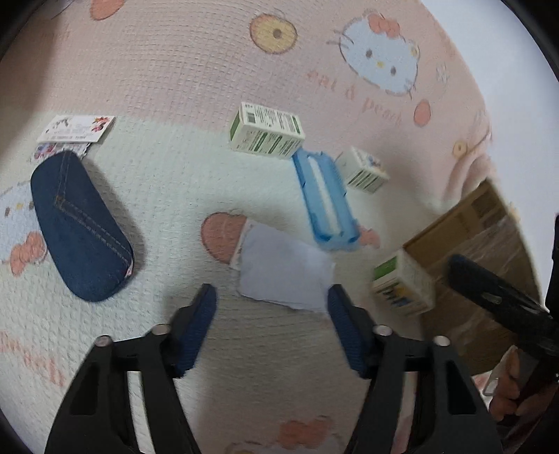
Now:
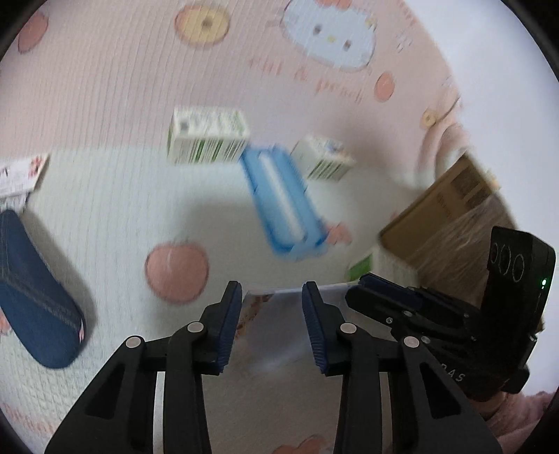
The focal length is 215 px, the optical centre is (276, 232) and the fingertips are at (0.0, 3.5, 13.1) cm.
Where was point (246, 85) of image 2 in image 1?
[304, 94]
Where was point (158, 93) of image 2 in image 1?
[228, 86]
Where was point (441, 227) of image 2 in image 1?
[460, 242]
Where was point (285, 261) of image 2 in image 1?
[323, 248]
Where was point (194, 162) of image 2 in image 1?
[253, 151]
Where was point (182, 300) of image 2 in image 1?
[230, 263]
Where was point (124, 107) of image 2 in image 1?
[195, 92]
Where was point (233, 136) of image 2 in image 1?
[292, 135]
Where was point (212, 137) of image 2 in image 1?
[274, 132]
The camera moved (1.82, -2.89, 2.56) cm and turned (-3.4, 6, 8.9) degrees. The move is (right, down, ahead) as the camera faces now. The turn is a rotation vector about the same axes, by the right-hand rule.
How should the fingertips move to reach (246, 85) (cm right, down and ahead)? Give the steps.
Match in image 1: (304, 94)
Lens distortion: too large to triangulate
Depth by eye ≈ 21.3 cm
Right of the camera ≈ -3.7 cm
Down from the camera ≈ -17.7 cm
From the fingertips = (right, down, depth) - fingertips = (-3.7, -17.7, 21.3) - (0.0, 3.5, 13.1) = (-3.7, -21.2, 8.2) cm
Between the fingers? no
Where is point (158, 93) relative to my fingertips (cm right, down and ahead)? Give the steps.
Match in image 1: (228, 86)
Lens distortion: too large to triangulate
Depth by eye ≈ 16.7 cm
Right of the camera ≈ -12.5 cm
Down from the camera ≈ -14.8 cm
From the fingertips = (right, down, depth) - fingertips = (-12.5, -14.8, 16.7) - (0.0, 3.5, 13.1) = (-12.5, -18.3, 3.6) cm
Between the fingers? no
